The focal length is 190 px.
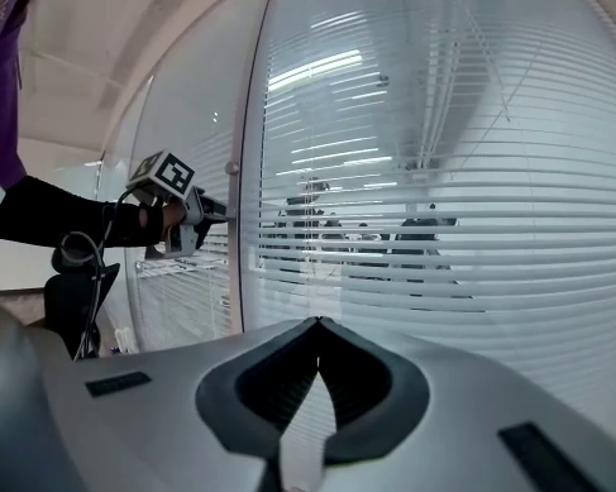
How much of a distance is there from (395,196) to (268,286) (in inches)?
11.33

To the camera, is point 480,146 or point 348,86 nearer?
point 480,146

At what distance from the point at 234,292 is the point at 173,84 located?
1031mm

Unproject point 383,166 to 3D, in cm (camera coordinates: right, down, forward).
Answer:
(11.9, -12.3, 26.7)

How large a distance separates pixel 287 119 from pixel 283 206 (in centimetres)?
18.7

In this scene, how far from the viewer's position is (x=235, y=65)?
0.415m

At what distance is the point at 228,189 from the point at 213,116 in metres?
0.258

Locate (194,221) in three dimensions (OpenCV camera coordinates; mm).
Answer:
(-175, -33, 270)

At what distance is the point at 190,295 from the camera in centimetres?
54.2

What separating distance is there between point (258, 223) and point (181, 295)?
0.424m

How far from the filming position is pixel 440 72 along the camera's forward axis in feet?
0.657

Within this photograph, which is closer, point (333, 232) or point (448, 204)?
point (448, 204)

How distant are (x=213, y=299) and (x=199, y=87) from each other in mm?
720

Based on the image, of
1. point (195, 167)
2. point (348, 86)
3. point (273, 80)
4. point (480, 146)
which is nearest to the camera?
point (480, 146)

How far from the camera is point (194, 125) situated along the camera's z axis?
0.507 meters

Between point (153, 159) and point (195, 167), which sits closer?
point (153, 159)

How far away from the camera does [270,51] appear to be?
35.7cm

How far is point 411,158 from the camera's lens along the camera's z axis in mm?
245

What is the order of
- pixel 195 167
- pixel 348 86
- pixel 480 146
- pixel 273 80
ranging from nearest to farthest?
1. pixel 480 146
2. pixel 348 86
3. pixel 273 80
4. pixel 195 167

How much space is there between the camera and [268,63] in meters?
0.359

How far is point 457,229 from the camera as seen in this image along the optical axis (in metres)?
0.223

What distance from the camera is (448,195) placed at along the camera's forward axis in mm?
227

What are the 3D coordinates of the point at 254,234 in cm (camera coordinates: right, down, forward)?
(-11.0, -2.2, 39.1)
